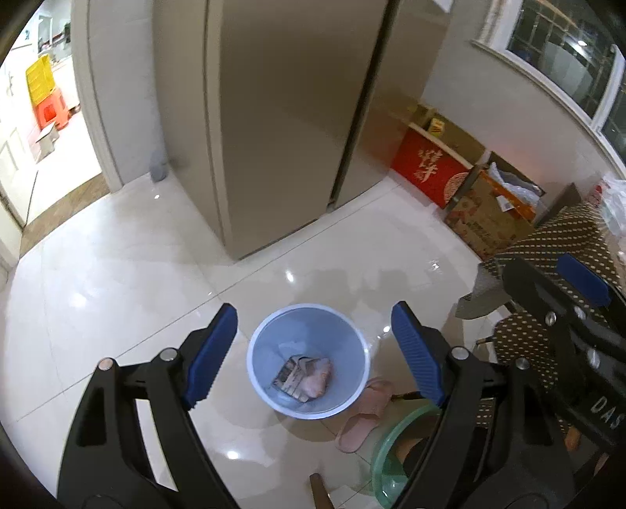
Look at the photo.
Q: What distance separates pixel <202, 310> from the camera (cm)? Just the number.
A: 67.1
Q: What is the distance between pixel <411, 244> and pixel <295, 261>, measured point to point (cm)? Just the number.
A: 52.3
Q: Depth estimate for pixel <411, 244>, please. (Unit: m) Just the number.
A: 1.002
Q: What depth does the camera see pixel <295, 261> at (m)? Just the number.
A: 0.841
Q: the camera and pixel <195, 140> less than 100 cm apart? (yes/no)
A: yes
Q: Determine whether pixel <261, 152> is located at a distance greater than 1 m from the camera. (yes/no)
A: no
